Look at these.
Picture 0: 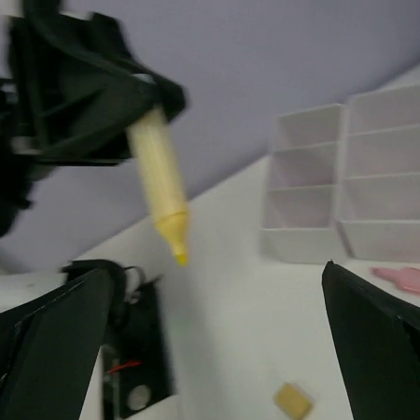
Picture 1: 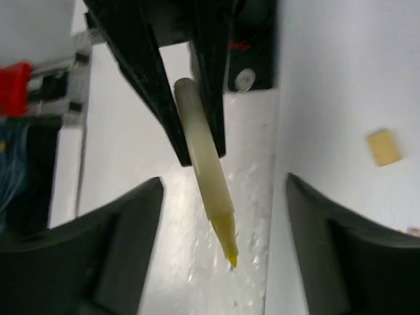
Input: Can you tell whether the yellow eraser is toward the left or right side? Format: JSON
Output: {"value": "right"}
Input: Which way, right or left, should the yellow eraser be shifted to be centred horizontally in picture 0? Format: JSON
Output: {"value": "left"}
